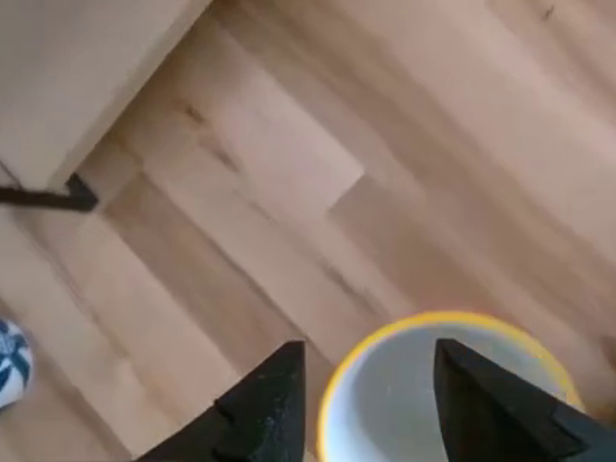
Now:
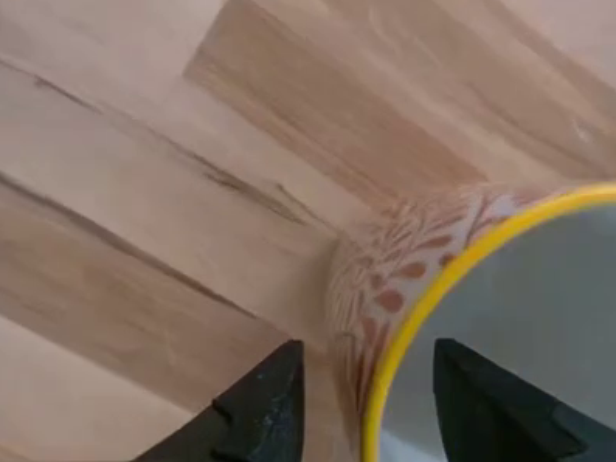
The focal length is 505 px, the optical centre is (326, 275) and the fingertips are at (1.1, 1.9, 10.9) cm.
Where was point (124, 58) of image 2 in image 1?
[297, 201]
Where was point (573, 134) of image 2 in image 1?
[585, 299]
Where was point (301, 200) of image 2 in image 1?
[378, 299]
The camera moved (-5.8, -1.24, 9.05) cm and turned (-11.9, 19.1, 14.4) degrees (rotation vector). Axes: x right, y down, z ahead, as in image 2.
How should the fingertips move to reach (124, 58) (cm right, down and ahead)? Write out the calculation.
Match in image 1: (297, 201)
Lens distortion: small
Without the rotation = (297, 201) rotated by (11.9, -19.1, -14.4) degrees = (77, 112)
Shift in y = 112 - 58 = 54 px
Pixels from centre = 112 - 275 = -163 px
Depth = (focal length * move down - pixels from centre * move ahead) / shift = (505 * (-1.24) - (-163) * 9.05) / 54 = (-626.2 - (-1475.15)) / 54 = 848.95 / 54 = 15.7 cm
Right of the camera = (x - centre x) * depth / focal length = (124 - 326) * 15.7 / 505 = -6.3 cm
Down from the camera = (y - centre y) * depth / focal length = (58 - 275) * 15.7 / 505 = -6.7 cm
From the fingertips = (right, down, depth) - fingertips = (-6.3, -6.7, 15.7) - (1.1, 1.9, 10.9) = (-7.4, -8.6, 4.8) cm
Is that point where the fingertips would close? no
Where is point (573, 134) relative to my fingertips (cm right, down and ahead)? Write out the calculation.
Match in image 1: (585, 299)
Lens distortion: small
Without the rotation = (585, 299) rotated by (11.9, -19.1, -14.4) degrees = (387, 156)
Shift in x = 387 - 573 = -186 px
Pixels from centre = 387 - 326 = 61 px
Depth = (focal length * move right - pixels from centre * move ahead) / shift = (505 * (-5.8) - 61 * 9.05) / (-186) = (-2929 - 552.05) / (-186) = -3481.05 / (-186) = 18.7 cm
Right of the camera = (x - centre x) * depth / focal length = (573 - 326) * 18.7 / 505 = 9.1 cm
Down from the camera = (y - centre y) * depth / focal length = (134 - 275) * 18.7 / 505 = -5.2 cm
From the fingertips = (right, down, depth) - fingertips = (9.1, -5.2, 18.7) - (1.1, 1.9, 10.9) = (8.0, -7.1, 7.8) cm
Is that point where the fingertips would close? no
